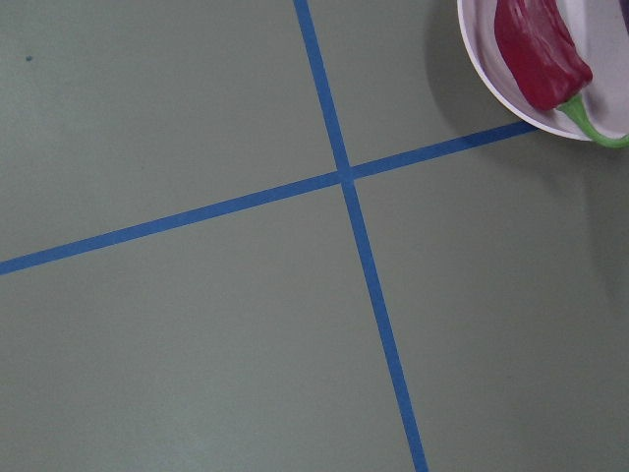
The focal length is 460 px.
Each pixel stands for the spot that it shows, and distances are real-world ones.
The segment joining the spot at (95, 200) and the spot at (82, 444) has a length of 7.9 inches.
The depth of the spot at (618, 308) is 13.7 inches.
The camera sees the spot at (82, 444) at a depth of 14.7 inches.
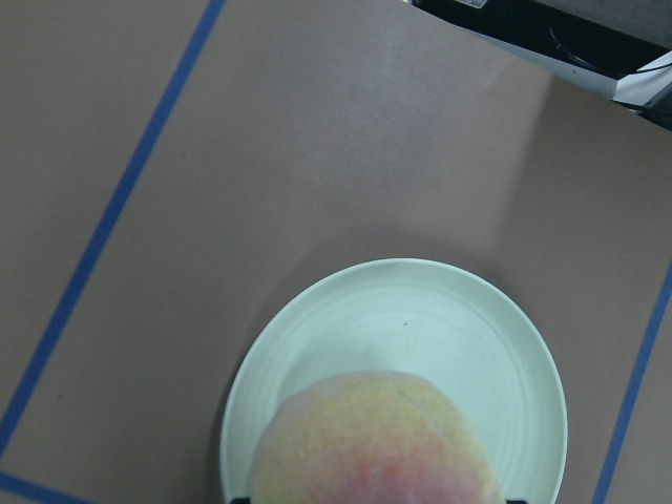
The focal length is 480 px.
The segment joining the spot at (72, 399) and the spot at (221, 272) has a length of 4.8 inches.
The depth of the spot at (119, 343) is 12.4 inches.
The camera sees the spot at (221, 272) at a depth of 12.9 inches.
